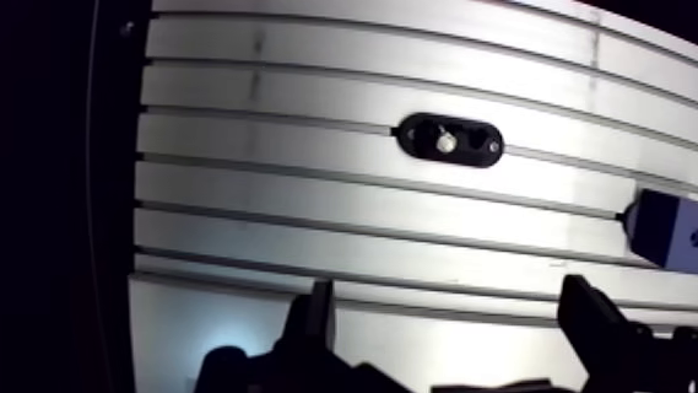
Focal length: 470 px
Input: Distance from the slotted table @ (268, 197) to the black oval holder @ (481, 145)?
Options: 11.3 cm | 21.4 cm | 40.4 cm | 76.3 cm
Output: 21.4 cm
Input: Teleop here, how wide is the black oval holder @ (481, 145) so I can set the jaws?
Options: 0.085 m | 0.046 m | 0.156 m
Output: 0.046 m
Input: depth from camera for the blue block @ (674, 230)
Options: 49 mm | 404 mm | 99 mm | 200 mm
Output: 404 mm
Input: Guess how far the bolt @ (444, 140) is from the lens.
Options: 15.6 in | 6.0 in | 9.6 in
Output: 15.6 in
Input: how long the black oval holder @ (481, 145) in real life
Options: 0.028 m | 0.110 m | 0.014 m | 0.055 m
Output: 0.110 m
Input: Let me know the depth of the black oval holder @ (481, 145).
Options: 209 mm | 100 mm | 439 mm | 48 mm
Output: 439 mm
